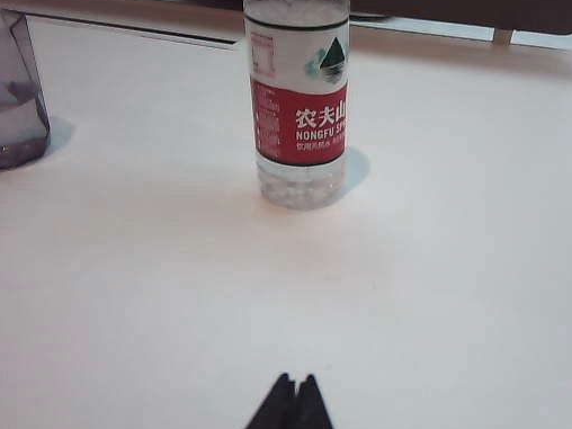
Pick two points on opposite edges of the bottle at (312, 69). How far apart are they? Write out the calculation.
Physical size ~ 6.0 cm
Opposite edges: (250, 69), (347, 69)
Size in the image = 347 - 250 = 97 px
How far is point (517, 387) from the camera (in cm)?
24.9
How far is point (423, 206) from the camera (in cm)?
37.0
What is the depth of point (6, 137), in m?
0.38
